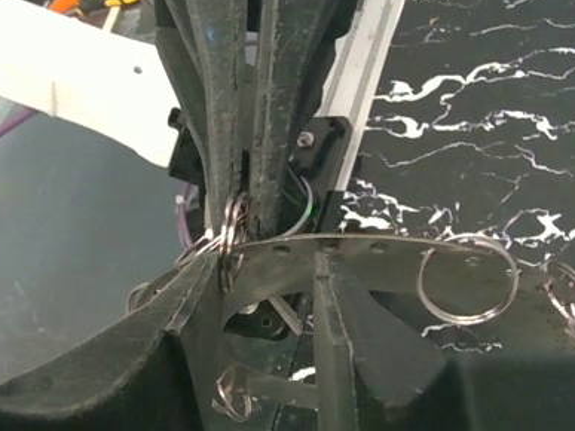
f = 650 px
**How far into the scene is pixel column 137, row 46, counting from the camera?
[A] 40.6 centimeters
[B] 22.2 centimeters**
[A]

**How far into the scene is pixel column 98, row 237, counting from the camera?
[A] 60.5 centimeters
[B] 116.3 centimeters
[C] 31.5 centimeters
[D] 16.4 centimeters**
[A]

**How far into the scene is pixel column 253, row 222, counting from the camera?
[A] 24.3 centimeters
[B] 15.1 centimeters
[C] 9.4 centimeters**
[B]

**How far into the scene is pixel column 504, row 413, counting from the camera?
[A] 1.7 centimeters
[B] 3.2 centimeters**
[B]

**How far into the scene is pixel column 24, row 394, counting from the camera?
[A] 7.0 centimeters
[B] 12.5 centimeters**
[A]

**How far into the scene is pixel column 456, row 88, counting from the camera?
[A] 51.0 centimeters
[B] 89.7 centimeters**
[A]

